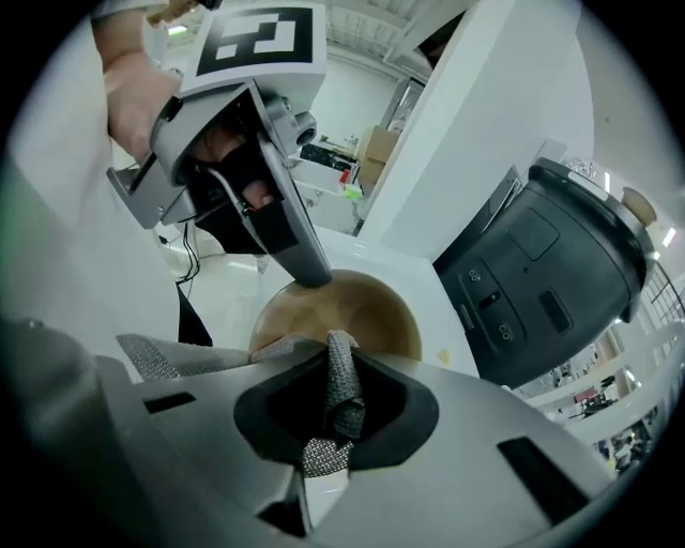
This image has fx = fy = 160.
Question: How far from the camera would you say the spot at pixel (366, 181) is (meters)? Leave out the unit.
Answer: 1.342

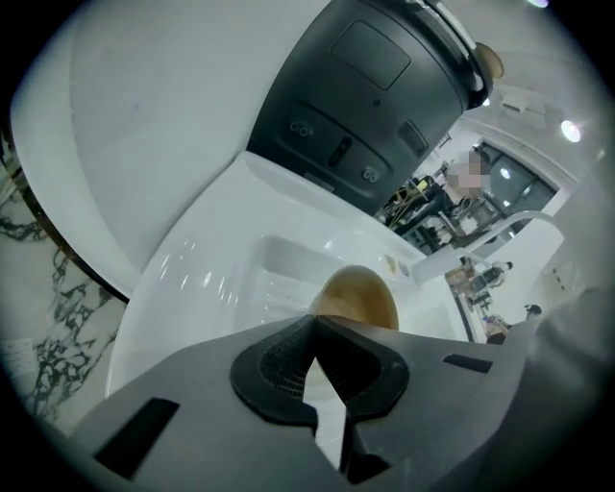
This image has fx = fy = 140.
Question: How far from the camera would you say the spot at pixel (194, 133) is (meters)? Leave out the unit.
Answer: 0.069

